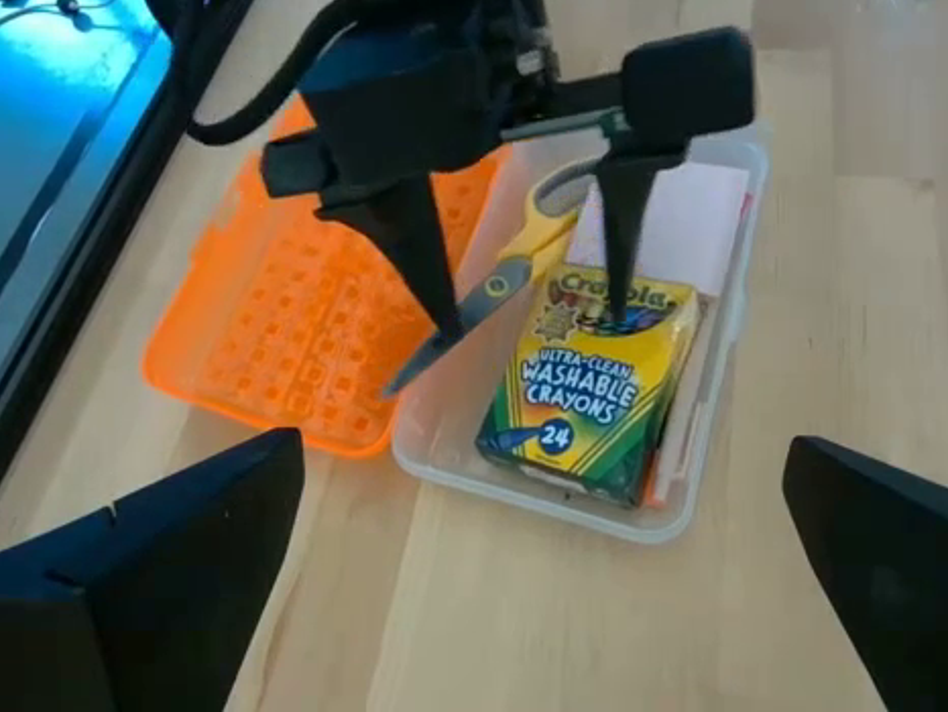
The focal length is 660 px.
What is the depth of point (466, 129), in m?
0.184
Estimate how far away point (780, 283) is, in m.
0.334
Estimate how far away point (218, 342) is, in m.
0.370
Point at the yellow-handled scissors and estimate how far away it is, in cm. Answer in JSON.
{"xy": [511, 255], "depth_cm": 33.2}
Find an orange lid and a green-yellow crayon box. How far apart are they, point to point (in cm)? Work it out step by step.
Orange lid: pixel (287, 316), depth ≈ 36.8 cm
Green-yellow crayon box: pixel (586, 385), depth ≈ 28.5 cm
Offset across the image ≈ 15.8 cm
Depth offset = 36.8 - 28.5 = 8.3 cm
Total distance = √(offset across the image² + depth offset²) = √(15.8² + 8.3²) = 17.8 cm
